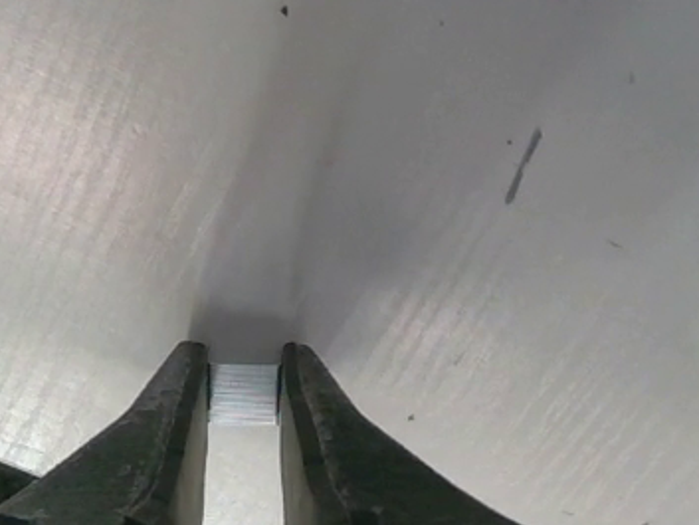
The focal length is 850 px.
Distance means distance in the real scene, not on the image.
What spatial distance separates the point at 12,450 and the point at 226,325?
2.00 inches

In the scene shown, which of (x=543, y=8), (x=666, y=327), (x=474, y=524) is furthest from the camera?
(x=666, y=327)

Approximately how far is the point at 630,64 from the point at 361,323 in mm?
59

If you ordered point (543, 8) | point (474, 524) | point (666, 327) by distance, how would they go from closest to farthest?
point (474, 524) < point (543, 8) < point (666, 327)

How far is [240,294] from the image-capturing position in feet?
0.47

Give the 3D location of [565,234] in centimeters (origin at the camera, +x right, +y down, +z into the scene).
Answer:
(3.5, -0.5, 14.4)

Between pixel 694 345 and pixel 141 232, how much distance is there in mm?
97

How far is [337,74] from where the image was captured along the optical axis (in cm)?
12.9

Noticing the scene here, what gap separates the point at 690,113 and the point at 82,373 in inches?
4.32

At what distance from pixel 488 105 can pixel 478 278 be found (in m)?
0.03

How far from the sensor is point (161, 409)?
10.7 cm

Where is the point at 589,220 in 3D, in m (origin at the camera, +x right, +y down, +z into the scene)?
(0.038, -0.007, 0.143)

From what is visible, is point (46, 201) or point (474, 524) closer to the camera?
point (474, 524)

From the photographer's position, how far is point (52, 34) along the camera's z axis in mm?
122

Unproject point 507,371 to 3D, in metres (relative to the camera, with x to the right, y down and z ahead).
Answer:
(0.027, 0.019, 0.155)

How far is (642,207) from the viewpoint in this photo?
0.14 m

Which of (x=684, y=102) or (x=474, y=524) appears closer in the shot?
(x=474, y=524)

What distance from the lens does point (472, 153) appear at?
136 mm

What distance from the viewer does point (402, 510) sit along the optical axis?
0.08 metres

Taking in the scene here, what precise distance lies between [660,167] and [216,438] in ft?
0.29

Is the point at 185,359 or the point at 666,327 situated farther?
the point at 666,327

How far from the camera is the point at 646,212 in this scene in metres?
0.14

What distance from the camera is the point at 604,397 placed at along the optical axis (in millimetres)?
159
